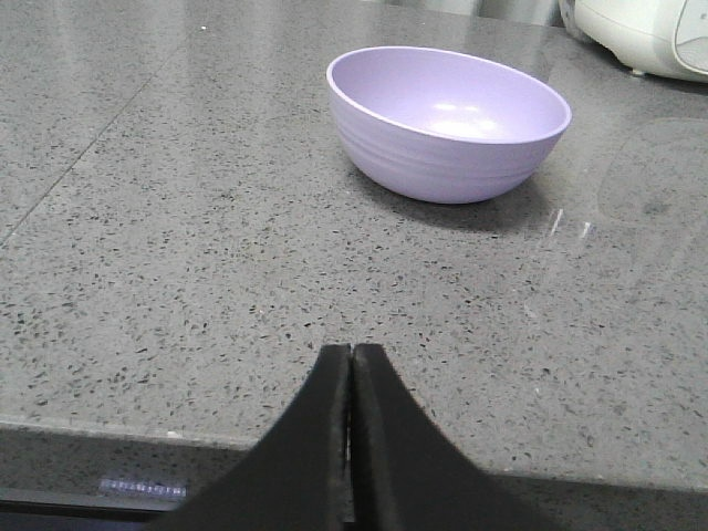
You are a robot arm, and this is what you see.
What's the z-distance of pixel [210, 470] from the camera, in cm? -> 18.6 cm
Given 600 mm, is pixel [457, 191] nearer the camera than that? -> Yes
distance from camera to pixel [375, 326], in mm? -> 231 mm
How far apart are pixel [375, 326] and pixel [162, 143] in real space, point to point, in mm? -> 189 mm
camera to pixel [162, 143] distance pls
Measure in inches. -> 13.1 in
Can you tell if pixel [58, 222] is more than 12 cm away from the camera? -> Yes
